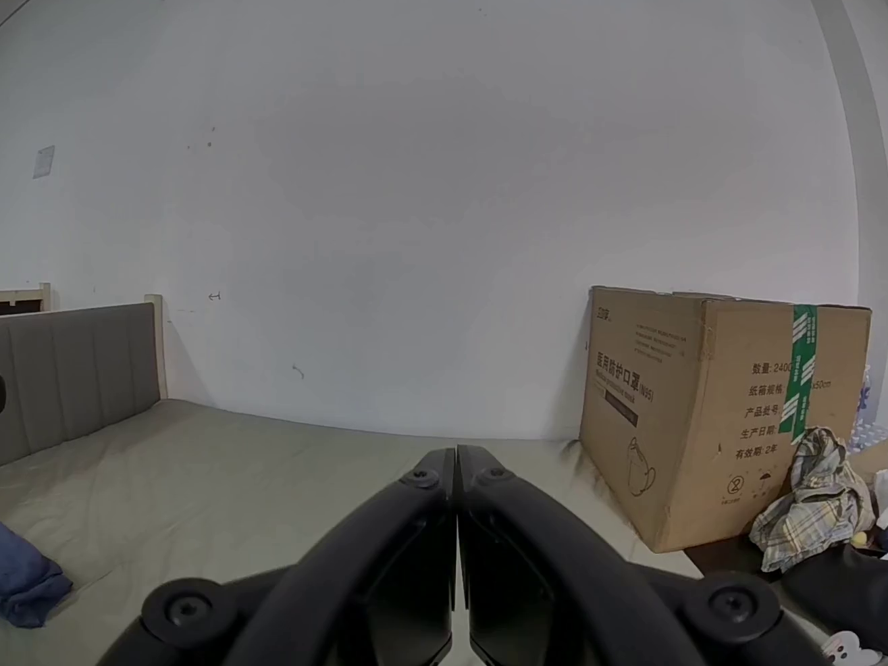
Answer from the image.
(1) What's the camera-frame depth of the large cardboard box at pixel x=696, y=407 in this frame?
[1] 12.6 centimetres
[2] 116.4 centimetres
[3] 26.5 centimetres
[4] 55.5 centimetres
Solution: 4
